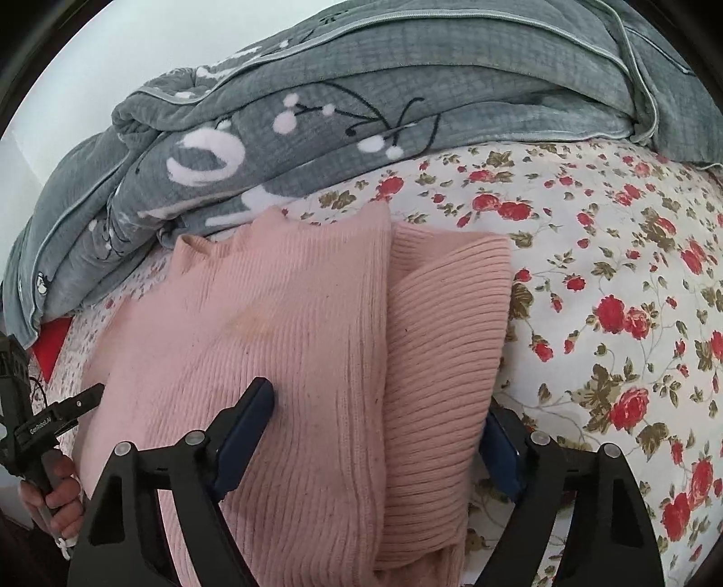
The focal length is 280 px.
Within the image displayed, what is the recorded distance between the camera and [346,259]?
0.14 meters

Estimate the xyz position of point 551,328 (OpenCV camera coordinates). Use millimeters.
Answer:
(81, 9, 103)

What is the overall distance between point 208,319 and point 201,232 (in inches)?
6.17

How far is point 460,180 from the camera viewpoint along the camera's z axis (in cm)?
18.2

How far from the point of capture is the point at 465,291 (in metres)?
0.11

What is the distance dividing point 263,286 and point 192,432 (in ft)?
0.36

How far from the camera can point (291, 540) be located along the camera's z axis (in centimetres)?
6.8

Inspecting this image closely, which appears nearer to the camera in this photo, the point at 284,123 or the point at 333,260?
the point at 333,260

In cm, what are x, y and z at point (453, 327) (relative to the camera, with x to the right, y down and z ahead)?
(3.3, 0.8, 10.2)

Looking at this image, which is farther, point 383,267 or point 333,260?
point 333,260

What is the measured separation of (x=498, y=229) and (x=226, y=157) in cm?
23.9

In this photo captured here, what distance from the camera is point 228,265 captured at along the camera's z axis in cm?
19.7

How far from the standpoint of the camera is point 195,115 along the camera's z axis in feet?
0.66

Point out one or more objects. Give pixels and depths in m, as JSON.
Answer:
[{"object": "folded sleeve", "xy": [448, 325], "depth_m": 0.103}, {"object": "bunched grey patterned blanket", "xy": [362, 113], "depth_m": 0.191}, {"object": "sweater", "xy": [280, 325], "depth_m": 0.128}]

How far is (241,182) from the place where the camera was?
23.4cm

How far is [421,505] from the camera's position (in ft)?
0.24

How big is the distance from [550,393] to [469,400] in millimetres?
38

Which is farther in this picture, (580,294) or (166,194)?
(166,194)
